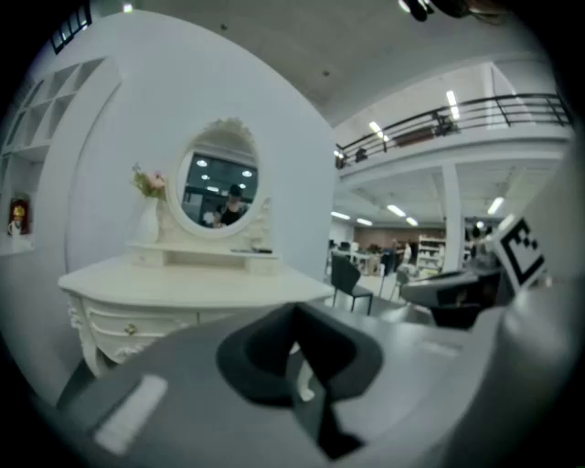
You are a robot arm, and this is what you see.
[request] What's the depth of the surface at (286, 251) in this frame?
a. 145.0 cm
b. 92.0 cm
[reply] b
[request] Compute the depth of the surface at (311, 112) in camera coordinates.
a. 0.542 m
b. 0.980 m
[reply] b
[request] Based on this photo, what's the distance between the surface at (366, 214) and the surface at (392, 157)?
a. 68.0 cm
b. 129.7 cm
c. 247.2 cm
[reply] c
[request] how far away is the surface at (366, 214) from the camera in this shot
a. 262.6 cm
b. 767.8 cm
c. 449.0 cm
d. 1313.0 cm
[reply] c
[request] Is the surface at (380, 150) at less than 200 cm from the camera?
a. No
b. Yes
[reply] a
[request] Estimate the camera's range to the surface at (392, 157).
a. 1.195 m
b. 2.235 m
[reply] b
